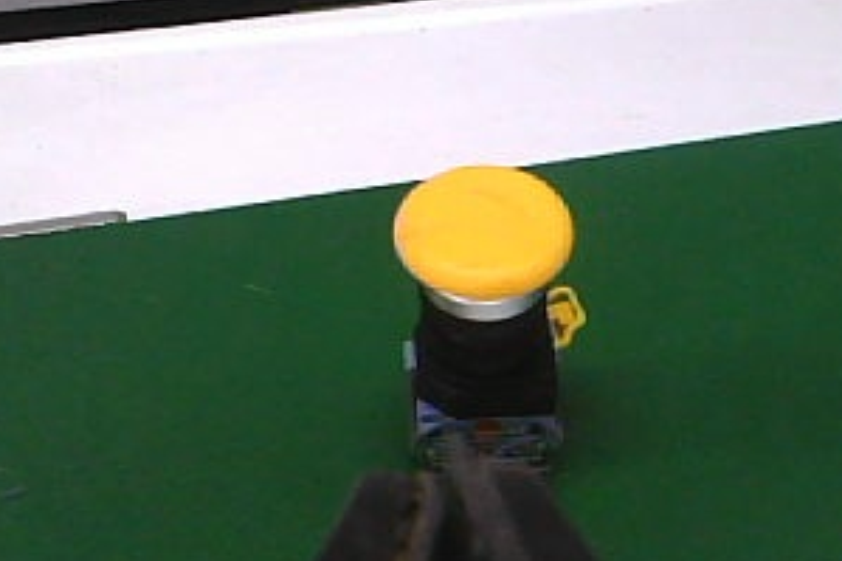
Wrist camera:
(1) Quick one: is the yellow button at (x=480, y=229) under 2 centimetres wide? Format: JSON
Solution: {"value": false}
